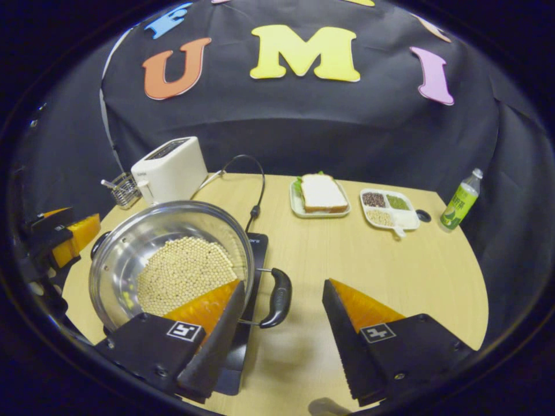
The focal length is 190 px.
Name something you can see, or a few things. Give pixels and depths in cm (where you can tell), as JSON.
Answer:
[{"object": "divided dish", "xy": [389, 208], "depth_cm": 43.7}, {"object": "cooktop", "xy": [258, 248], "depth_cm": 30.4}, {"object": "green bottle", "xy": [459, 199]}, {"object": "black cable", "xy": [256, 210]}, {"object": "sandwich plate", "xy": [320, 196], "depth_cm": 44.6}]

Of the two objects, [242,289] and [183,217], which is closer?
[242,289]

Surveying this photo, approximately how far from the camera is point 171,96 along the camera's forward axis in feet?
1.578

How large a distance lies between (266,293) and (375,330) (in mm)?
252

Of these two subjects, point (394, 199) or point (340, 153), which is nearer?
point (394, 199)

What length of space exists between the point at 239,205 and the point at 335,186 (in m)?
0.263

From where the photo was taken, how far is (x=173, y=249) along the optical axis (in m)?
0.267

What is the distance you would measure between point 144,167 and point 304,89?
0.532m

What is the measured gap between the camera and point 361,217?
1.437 feet

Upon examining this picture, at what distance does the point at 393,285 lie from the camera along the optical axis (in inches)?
11.09

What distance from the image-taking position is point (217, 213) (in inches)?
10.23

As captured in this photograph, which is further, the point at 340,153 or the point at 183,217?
the point at 340,153

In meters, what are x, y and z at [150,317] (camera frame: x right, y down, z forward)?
(-0.071, 0.067, 0.066)

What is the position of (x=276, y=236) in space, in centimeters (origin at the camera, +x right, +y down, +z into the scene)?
(-0.3, 7.1, 40.1)

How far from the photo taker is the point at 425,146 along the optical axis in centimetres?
52.8

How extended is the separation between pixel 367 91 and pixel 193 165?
62.2cm

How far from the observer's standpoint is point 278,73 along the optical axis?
45.5 centimetres

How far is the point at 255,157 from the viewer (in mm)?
665
